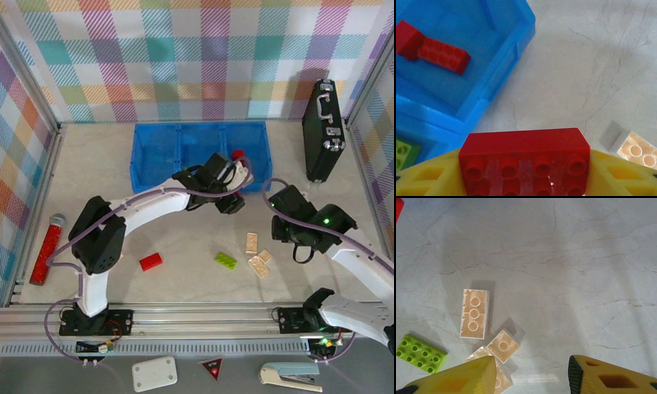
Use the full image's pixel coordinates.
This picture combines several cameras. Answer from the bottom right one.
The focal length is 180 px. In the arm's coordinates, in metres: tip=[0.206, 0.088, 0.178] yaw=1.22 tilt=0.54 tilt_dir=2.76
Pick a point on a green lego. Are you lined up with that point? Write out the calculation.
Green lego: at (420, 353)
Where the gripper would land: (529, 330)
Error right in the picture ≈ -0.149 m
Error up in the picture ≈ -0.029 m
Picture right, in the arm's axes = (cos(yaw), sin(yaw)) = (cos(1.22), sin(1.22)) = (0.344, 0.939)
Picture up, in the arm's axes = (-sin(yaw), cos(yaw)) = (-0.939, 0.344)
Move = error right × picture right + error up × picture up = -0.149 × (0.344, 0.939) + (-0.029) × (-0.939, 0.344) = (-0.024, -0.150) m
Target = tip + move = (0.206, 0.088) + (-0.024, -0.150) = (0.182, -0.062) m
Length of the move = √((-0.024)² + (-0.150)²) = 0.152 m
Lined up (within 0.02 m)? 0.152 ≥ 0.02, so no
